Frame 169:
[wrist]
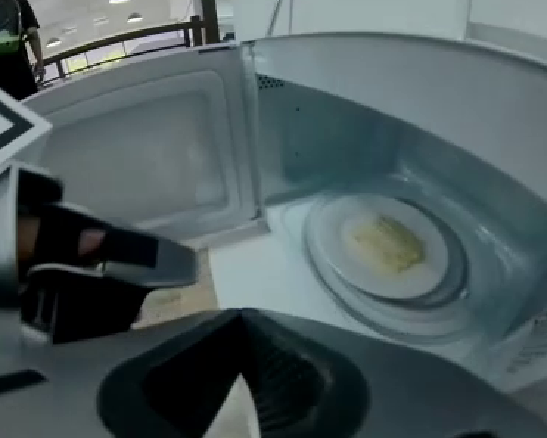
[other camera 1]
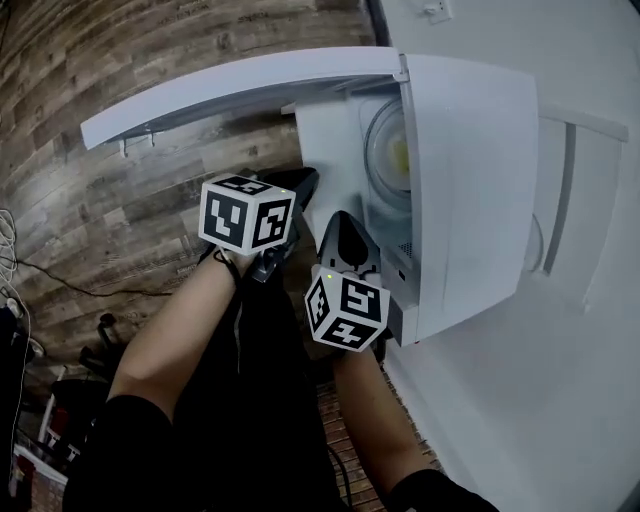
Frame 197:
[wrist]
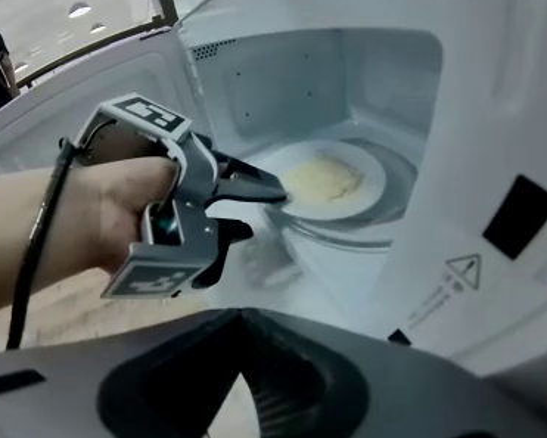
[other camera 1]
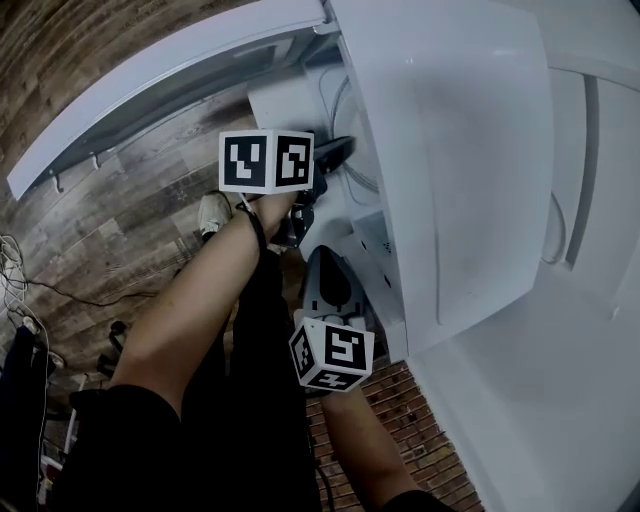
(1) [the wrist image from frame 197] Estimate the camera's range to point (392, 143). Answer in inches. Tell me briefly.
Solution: Maybe 13.0in.
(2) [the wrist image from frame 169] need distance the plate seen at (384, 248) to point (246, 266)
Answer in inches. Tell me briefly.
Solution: About 6.8in, straight-line.
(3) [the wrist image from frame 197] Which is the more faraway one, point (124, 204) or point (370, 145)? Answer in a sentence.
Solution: Point (370, 145) is the more distant one.
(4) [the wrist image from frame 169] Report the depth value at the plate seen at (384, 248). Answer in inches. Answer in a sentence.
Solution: It's about 10.3in away.
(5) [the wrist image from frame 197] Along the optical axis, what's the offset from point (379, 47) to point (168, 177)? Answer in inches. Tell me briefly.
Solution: Something like -5.7in.
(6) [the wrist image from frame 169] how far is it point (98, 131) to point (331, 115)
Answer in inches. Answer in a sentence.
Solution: The distance is about 11.5in.
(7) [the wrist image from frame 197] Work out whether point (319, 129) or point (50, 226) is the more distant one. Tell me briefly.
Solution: Point (319, 129), by depth.
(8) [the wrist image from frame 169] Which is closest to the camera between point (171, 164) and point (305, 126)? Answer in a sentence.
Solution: Point (171, 164) is closer.
